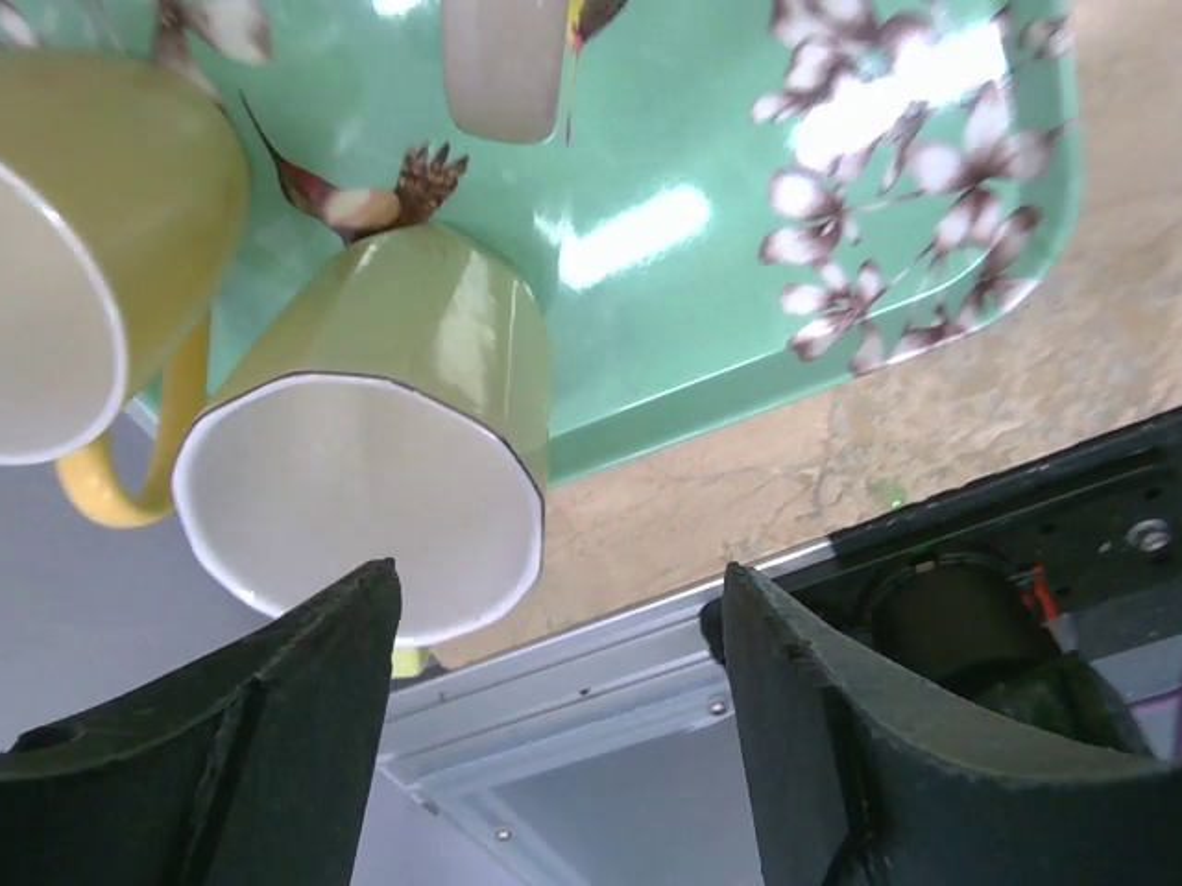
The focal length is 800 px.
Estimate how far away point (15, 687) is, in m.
0.27
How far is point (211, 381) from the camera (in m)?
0.29
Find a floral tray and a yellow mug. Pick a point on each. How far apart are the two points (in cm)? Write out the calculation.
Floral tray: pixel (795, 213), depth: about 25.3 cm
Yellow mug: pixel (28, 176), depth: about 14.6 cm
Offset across the image: about 17.0 cm
Depth offset = 25.3 - 14.6 = 10.7 cm
Distance = sqrt(offset across the image^2 + depth offset^2) = sqrt(17.0^2 + 10.7^2) = 20.1 cm
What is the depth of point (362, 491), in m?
0.22
